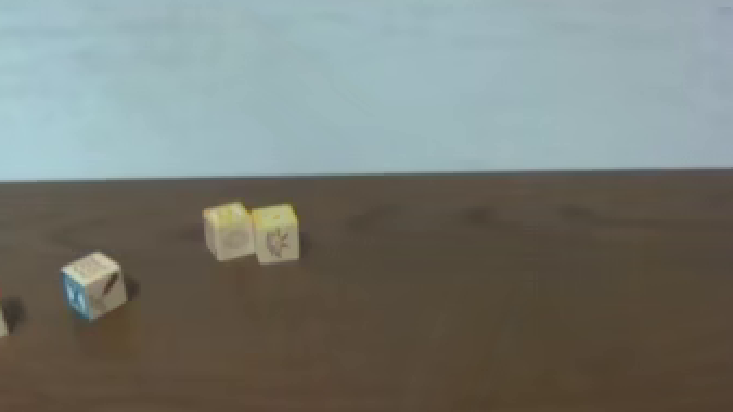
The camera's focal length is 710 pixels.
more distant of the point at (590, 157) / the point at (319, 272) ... The point at (590, 157)
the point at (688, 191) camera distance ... 60.3 centimetres
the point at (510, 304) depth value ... 46.4 centimetres
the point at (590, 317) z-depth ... 45.4 centimetres
